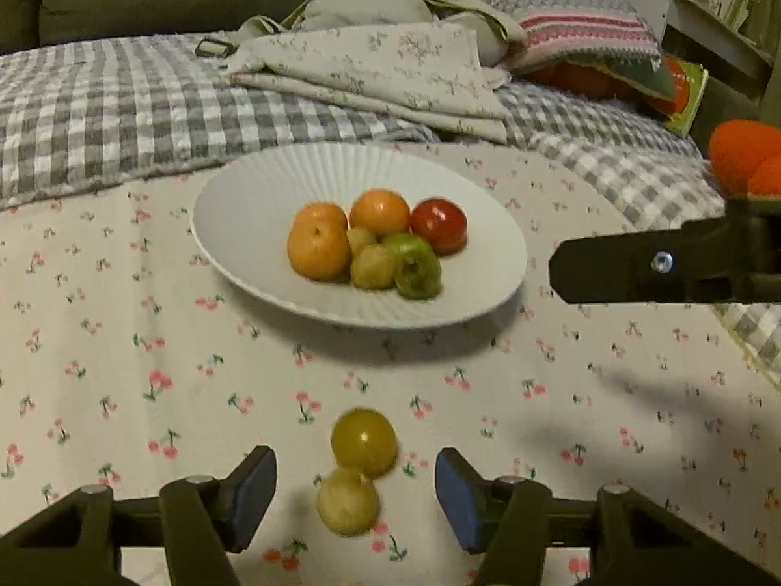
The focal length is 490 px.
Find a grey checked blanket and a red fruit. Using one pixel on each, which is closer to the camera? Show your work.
Grey checked blanket: pixel (75, 118), depth ≈ 34.5 cm
Red fruit: pixel (440, 221), depth ≈ 30.1 cm
Depths: 30.1 < 34.5
Answer: red fruit
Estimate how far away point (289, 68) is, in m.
0.421
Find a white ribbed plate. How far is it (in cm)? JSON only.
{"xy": [245, 212], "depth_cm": 30.9}
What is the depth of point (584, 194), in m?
0.408
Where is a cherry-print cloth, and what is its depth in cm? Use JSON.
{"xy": [31, 353], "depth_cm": 23.3}
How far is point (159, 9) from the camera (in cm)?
65.2
